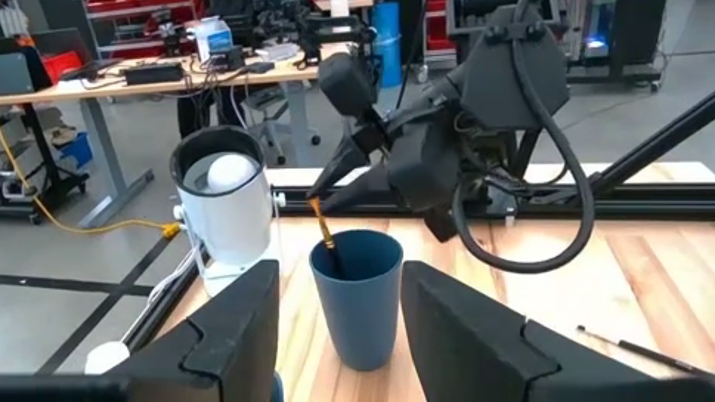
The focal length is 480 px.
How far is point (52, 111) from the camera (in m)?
2.92
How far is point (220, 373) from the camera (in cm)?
6.1
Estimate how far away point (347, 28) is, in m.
2.05
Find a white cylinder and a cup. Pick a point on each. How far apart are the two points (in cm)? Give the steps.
White cylinder: pixel (222, 213), depth ≈ 52.3 cm
Cup: pixel (356, 294), depth ≈ 41.5 cm
Difference in the image plane ≈ 15.0 cm
Depth difference = 52.3 - 41.5 = 10.8 cm
Total distance = √(difference in the image plane² + depth difference²) = √(15.0² + 10.8²) = 18.5 cm
